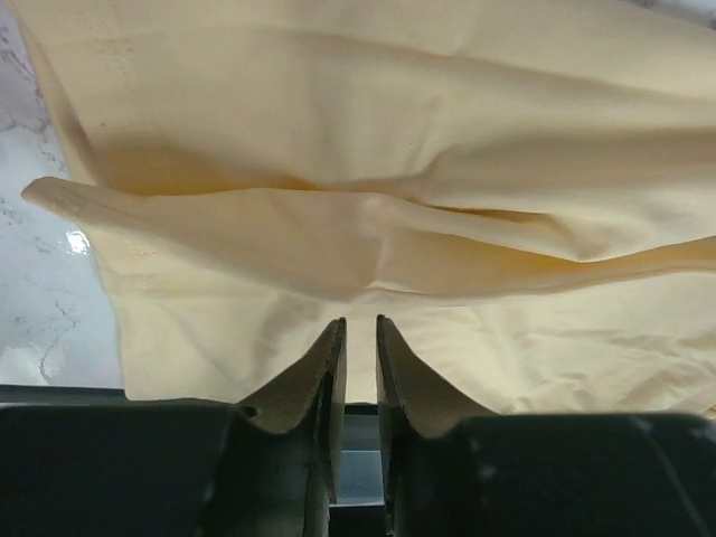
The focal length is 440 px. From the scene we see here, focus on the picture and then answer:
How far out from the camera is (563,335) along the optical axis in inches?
11.57

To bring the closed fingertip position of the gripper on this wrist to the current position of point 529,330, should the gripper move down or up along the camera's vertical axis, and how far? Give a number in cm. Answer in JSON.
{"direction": "down", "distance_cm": 2.1}

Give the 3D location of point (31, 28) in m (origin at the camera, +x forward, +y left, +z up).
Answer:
(0.107, 0.082, 0.060)

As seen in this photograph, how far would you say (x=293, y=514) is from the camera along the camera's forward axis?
0.061 meters

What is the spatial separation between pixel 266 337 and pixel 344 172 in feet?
0.460

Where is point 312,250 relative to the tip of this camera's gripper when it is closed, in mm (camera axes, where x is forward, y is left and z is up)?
(8, 17, 26)

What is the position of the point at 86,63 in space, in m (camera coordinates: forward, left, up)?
(0.115, 0.074, 0.055)

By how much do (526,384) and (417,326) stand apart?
0.509 feet

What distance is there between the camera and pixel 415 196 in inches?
6.32

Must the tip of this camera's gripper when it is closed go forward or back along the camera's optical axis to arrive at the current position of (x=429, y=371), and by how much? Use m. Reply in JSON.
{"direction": "back", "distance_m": 0.053}

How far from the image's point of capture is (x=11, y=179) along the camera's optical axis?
16.1cm

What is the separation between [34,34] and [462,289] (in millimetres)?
149

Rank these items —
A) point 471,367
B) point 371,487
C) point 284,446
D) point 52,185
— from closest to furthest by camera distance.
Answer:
1. point 284,446
2. point 52,185
3. point 471,367
4. point 371,487

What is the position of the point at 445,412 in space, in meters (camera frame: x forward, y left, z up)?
(0.073, -0.014, -0.024)

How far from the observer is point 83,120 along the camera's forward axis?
0.427 ft

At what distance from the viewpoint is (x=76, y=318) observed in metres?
0.244

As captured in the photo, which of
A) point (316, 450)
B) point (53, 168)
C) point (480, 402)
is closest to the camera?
point (316, 450)

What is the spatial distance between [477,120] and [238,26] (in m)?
0.077

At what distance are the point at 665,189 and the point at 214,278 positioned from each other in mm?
191

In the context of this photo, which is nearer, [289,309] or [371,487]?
[289,309]

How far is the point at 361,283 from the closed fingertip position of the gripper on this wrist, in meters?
0.016

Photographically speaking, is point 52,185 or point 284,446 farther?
point 52,185

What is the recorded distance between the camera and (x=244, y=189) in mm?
160

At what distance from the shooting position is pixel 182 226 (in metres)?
0.143

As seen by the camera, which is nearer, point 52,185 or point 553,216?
point 52,185

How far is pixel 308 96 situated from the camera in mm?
131

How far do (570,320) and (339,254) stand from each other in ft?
0.616
